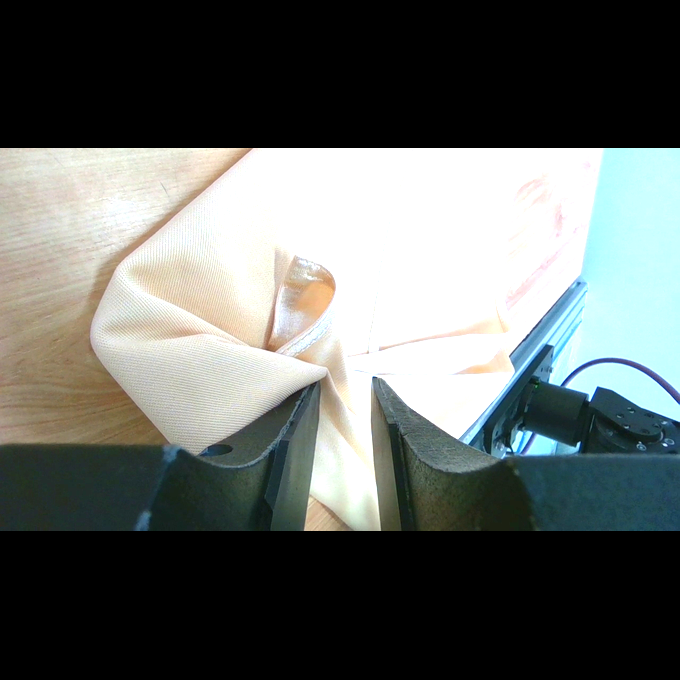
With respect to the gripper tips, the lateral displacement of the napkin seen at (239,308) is 4 cm left.
